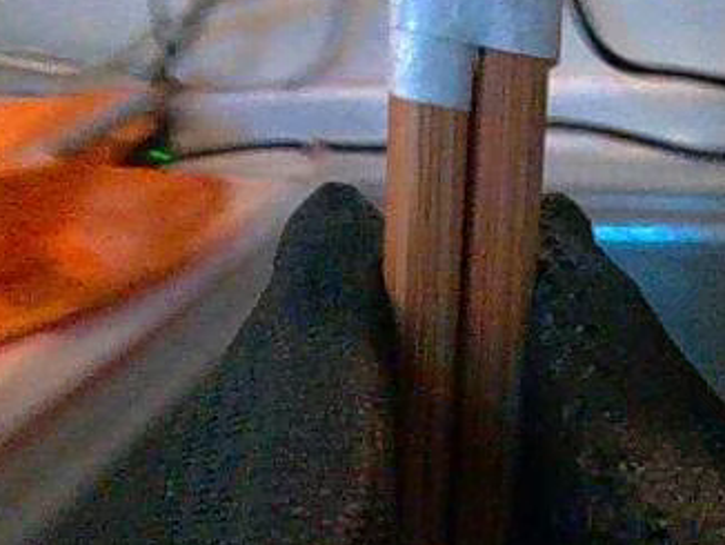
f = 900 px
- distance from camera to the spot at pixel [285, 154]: 19.7 inches
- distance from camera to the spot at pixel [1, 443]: 11.3 inches
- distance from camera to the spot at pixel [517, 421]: 3.0 inches
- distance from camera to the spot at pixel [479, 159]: 2.9 inches
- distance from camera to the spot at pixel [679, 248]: 14.5 inches
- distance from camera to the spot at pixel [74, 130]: 13.6 inches
